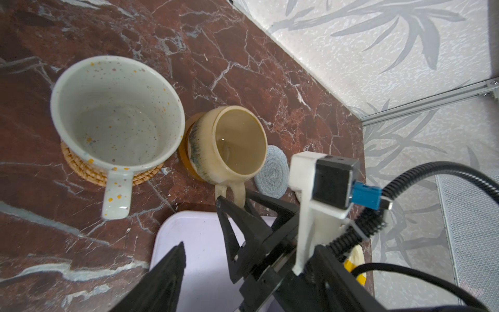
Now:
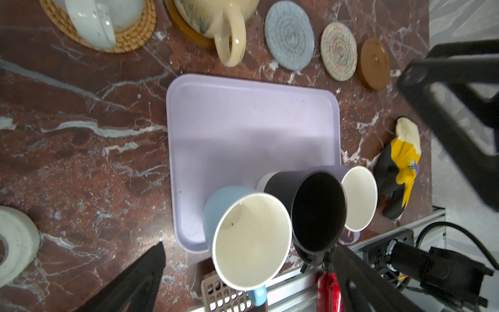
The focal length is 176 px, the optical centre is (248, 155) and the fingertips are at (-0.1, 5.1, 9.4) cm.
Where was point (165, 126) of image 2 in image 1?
[148, 262]
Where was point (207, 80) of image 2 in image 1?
[199, 214]
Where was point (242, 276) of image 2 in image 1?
out of view
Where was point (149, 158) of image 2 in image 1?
[116, 302]
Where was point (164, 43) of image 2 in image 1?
[167, 177]
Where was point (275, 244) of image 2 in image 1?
out of view
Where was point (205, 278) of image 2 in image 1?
out of view
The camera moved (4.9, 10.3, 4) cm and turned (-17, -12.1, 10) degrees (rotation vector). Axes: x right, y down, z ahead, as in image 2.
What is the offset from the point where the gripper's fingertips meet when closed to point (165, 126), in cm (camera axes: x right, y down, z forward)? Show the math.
In image 1: (148, 262)
Lens distortion: small, but non-square pixels can throw off triangulation
Depth by eye ≈ 22.8 cm
Right of the camera ≈ -10.8 cm
Down from the camera ≈ -3.5 cm
From the fingertips = (right, down, depth) − fingertips = (-10.8, -3.5, 22.8) − (-0.1, 5.1, 9.4) = (-10.7, -8.6, 13.4) cm
If I closed now, would that point be between the fingertips? no
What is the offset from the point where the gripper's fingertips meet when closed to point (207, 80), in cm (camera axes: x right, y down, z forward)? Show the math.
In image 1: (199, 214)
Lens distortion: small, but non-square pixels can throw off triangulation
Depth by eye ≈ 24.2 cm
Right of the camera ≈ -5.7 cm
Down from the camera ≈ -9.6 cm
From the fingertips = (right, down, depth) − fingertips = (-5.7, -9.6, 24.2) − (-0.1, 5.1, 9.4) = (-5.6, -14.7, 14.8) cm
If I closed now, would that point be between the fingertips? no
